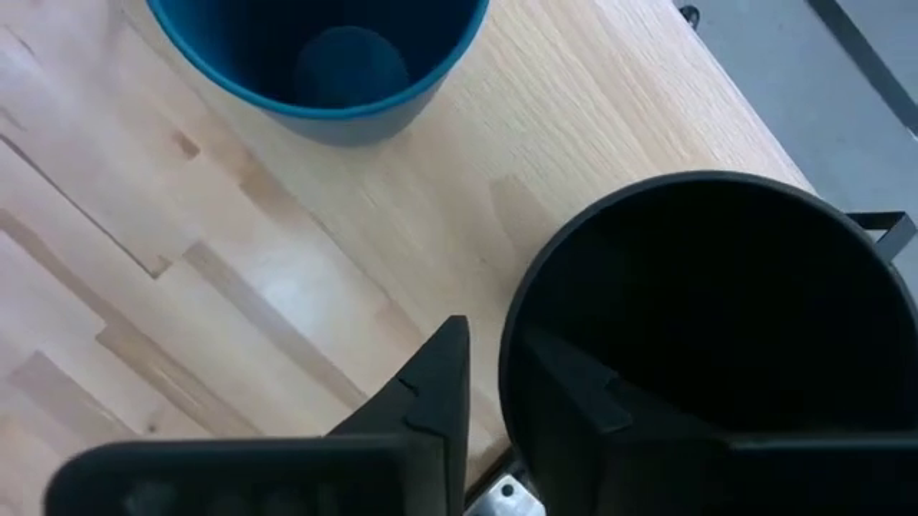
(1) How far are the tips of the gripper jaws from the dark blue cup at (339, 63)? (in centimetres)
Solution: 15.1 centimetres
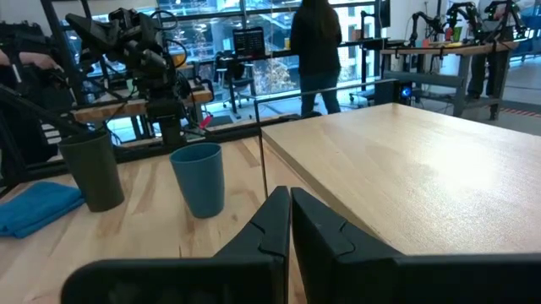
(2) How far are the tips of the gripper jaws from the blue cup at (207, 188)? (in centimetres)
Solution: 31.7 centimetres
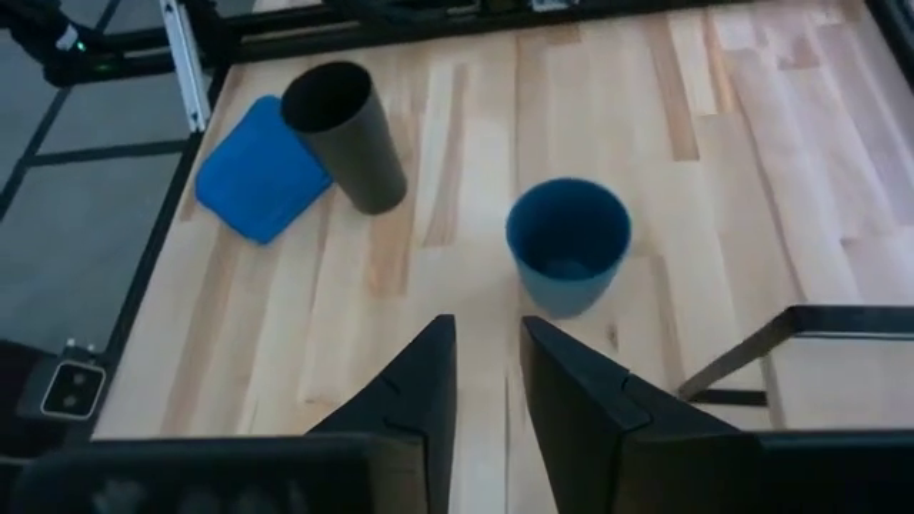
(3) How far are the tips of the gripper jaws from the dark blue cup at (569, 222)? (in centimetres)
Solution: 26.1 centimetres
